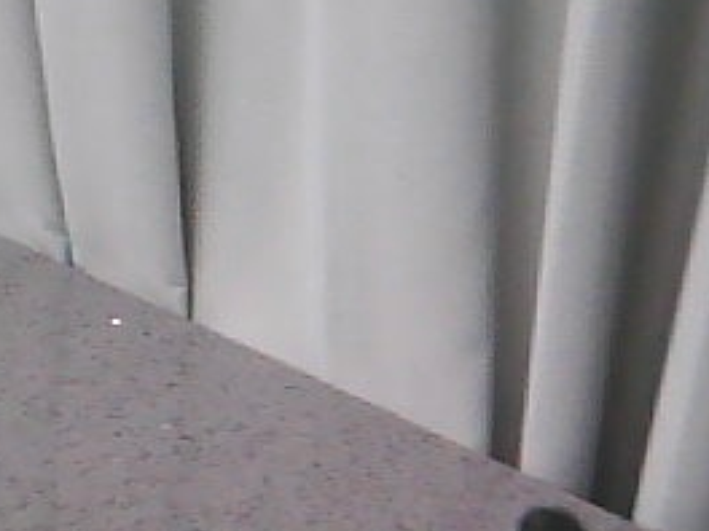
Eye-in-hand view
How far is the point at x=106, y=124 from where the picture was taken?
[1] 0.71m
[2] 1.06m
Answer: [1] 0.71m
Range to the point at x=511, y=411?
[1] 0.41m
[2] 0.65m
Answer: [2] 0.65m
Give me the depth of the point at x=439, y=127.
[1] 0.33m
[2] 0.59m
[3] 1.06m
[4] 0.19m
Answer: [2] 0.59m
